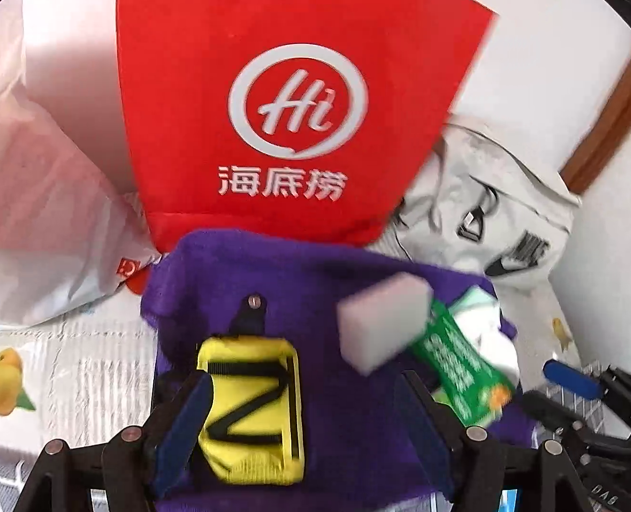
what depth is the point at 221,450 at
Use meters. Number only.
0.145
what depth is the point at 342,357 at
Use meters. Number only.
0.234
what depth is the point at 266,322 at
Use meters. Number only.
0.238
what depth is the point at 334,358 at
Use meters. Number only.
0.233
what depth is the point at 389,400 at
Use meters. Number only.
0.220
what depth is the point at 143,122 at
Use meters. Number only.
0.152
How far into the scene is the point at 521,428, counting from the camera in meters? Number only.
0.209
